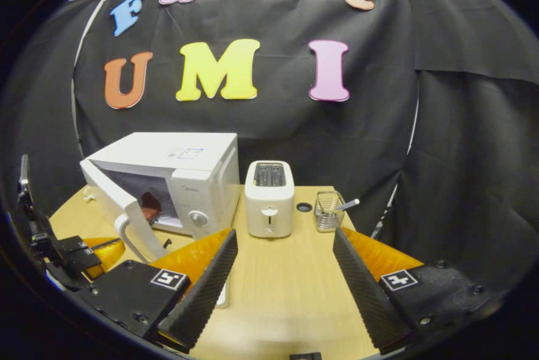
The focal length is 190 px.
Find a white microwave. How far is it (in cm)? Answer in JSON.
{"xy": [171, 170], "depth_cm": 35.2}
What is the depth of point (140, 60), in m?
0.63
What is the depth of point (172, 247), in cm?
39.1
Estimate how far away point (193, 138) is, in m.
0.55
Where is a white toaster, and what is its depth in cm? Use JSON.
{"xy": [268, 180], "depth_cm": 52.1}
